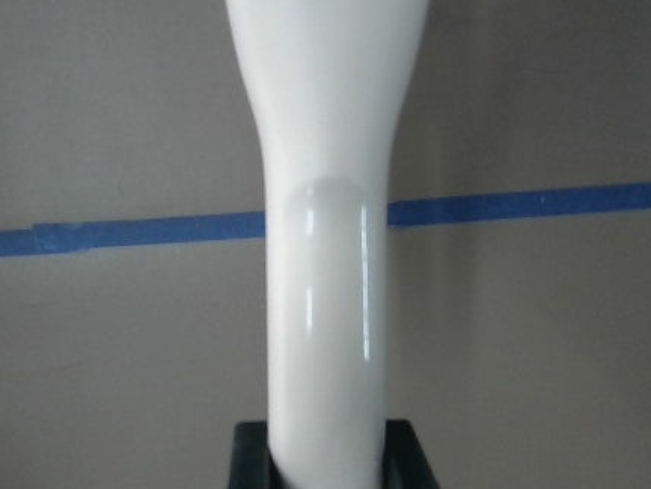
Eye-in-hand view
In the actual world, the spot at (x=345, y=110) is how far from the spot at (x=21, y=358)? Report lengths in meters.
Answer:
0.178m.
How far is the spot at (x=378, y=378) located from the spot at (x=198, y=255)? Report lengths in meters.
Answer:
0.113m.
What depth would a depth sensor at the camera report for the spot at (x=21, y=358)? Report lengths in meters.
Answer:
0.251m.
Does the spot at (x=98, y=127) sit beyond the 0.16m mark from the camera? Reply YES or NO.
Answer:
YES.
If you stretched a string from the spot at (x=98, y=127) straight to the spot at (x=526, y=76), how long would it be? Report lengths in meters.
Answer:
0.136m.
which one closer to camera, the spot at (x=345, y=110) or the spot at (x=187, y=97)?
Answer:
The spot at (x=345, y=110).
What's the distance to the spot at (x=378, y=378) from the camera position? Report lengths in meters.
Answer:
0.141m.
